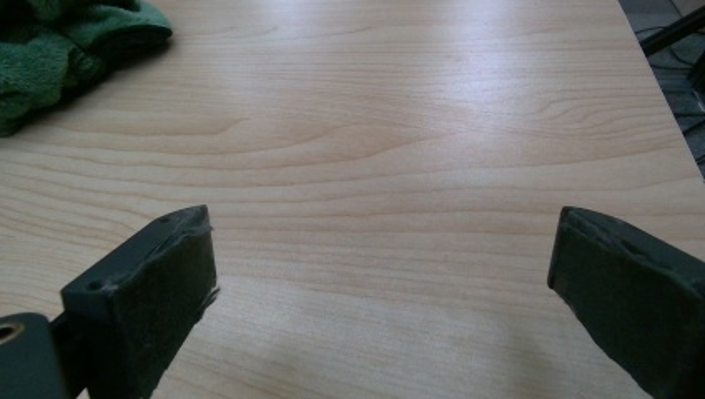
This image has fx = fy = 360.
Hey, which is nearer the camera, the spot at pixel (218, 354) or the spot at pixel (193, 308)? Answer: spot at pixel (193, 308)
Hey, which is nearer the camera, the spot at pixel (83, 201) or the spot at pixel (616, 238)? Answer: spot at pixel (616, 238)
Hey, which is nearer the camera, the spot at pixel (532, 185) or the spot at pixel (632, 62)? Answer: spot at pixel (532, 185)
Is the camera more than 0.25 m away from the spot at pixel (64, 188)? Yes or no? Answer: no
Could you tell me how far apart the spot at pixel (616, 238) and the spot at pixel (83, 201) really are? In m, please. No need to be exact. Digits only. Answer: 0.20
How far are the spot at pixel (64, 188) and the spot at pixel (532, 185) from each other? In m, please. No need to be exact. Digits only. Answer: 0.21
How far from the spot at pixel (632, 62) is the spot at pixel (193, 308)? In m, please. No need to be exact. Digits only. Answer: 0.23
